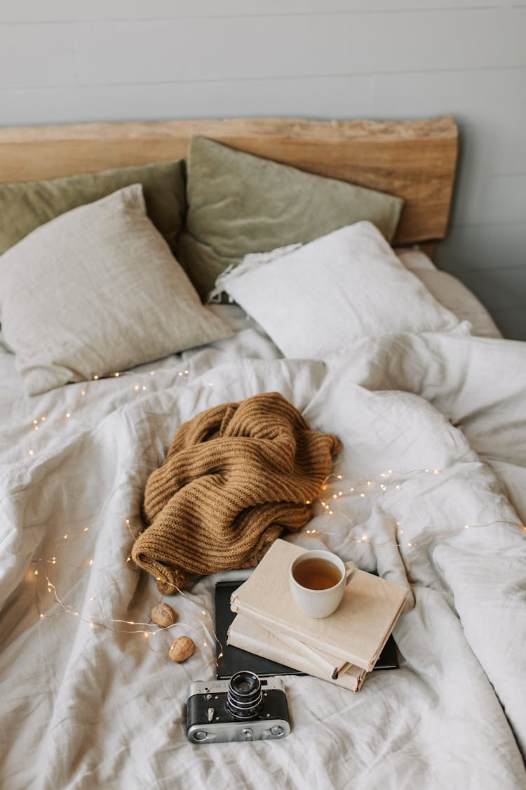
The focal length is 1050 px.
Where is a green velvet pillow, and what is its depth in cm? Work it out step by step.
Pixel: (262, 209)
Edge pixels: (187, 215), (401, 200)
Apparent size = √((401 - 187)² + (215 - 200)²) = 215 px
Real size ≈ 48.7 cm
Distance = focal length · real size / apparent size = 1050 · 48.7 / 215 = 237.8 cm
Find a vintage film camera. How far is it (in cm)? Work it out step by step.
Pixel: (238, 709)
Edge pixels: (186, 713), (287, 706)
Apparent size = √((287 - 186)² + (713 - 706)²) = 101 px
Real size ≈ 13.0 cm
Distance = focal length · real size / apparent size = 1050 · 13.0 / 101 = 135.1 cm
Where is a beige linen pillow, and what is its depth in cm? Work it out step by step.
Pixel: (335, 295)
Edge pixels: (217, 288), (468, 326)
Apparent size = √((468 - 217)² + (326 - 288)²) = 254 px
Real size ≈ 52.0 cm
Distance = focal length · real size / apparent size = 1050 · 52.0 / 254 = 215.0 cm
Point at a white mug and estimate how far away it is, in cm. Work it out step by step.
Pixel: (319, 581)
Edge pixels: (303, 612), (335, 555)
Apparent size = √((335 - 303)² + (612 - 555)²) = 65 px
Real size ≈ 9.0 cm
Distance = focal length · real size / apparent size = 1050 · 9.0 / 65 = 145.4 cm
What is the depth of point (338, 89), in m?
2.41
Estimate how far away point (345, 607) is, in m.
1.43
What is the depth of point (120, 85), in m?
2.35
